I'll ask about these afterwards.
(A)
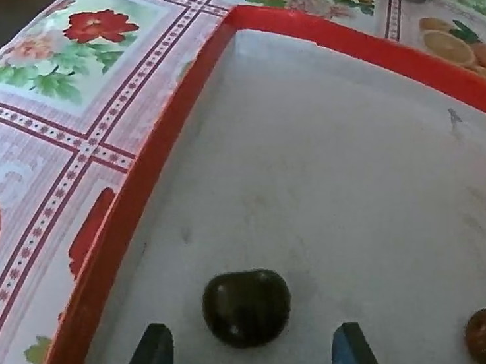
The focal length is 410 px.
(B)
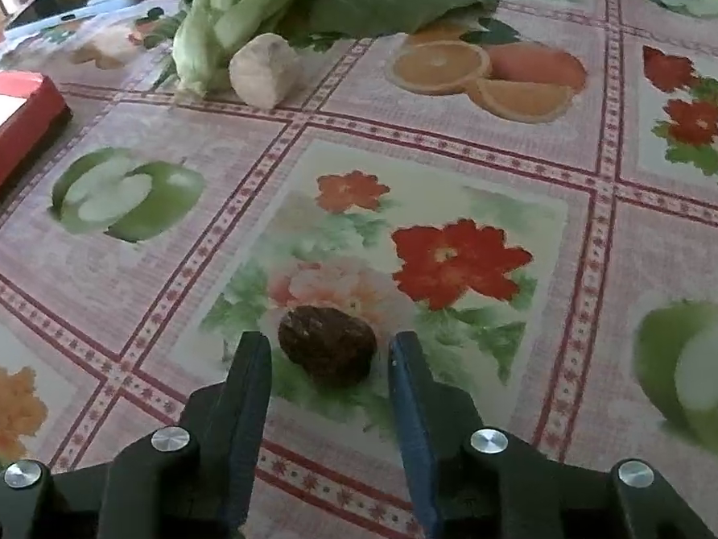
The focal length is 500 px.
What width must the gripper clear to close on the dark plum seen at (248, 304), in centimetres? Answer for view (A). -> 2.8 cm
